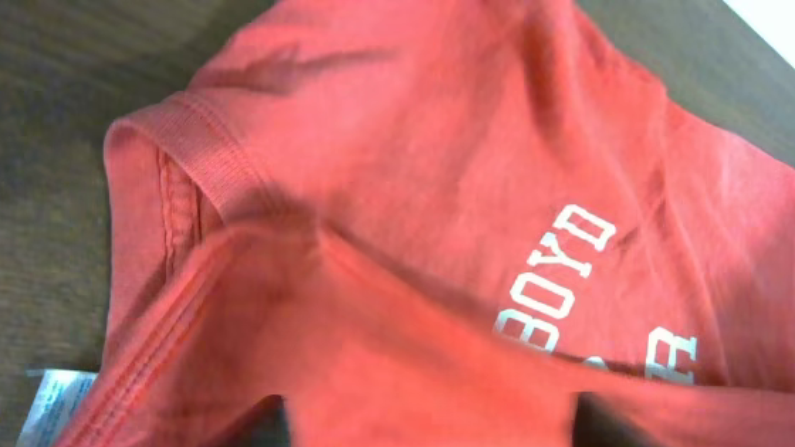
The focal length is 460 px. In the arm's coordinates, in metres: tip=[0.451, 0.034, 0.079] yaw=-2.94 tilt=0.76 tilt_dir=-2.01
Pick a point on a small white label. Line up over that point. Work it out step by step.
Small white label: pixel (66, 385)
Where the gripper would land: (322, 375)
Gap right in the image ≈ -0.075 m
Gap up in the image ≈ -0.001 m
Image right, in the arm's axes = (cos(yaw), sin(yaw)) = (cos(-2.94), sin(-2.94)) = (-0.980, -0.200)
Image up, in the arm's axes = (-sin(yaw), cos(yaw)) = (0.200, -0.980)
Move = gap right * image right + gap up * image up = -0.075 * (-0.980, -0.200) + (-0.001) * (0.200, -0.980) = (0.073, 0.016) m
Target = tip + move = (0.451, 0.034) + (0.073, 0.016) = (0.524, 0.050) m
Distance to move = sqrt(0.073^2 + 0.016^2) = 0.075 m
Lined up before moving (within 0.02 m)? 0.075 >= 0.02, so no
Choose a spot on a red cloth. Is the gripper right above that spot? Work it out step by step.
Red cloth: pixel (541, 210)
Where the gripper would land: (322, 375)
Gap right in the image ≈ 0.118 m
Gap up in the image ≈ 0.076 m
Image right, in the arm's axes = (cos(yaw), sin(yaw)) = (cos(-2.94), sin(-2.94)) = (-0.980, -0.200)
Image up, in the arm's axes = (-sin(yaw), cos(yaw)) = (0.200, -0.980)
Move = gap right * image right + gap up * image up = 0.118 * (-0.980, -0.200) + 0.076 * (0.200, -0.980) = (-0.100, -0.098) m
Target = tip + move = (0.451, 0.034) + (-0.100, -0.098) = (0.351, -0.064) m
Distance to move = sqrt((-0.100)^2 + (-0.098)^2) = 0.140 m
Lined up (within 0.02 m)? 0.140 >= 0.02, so no
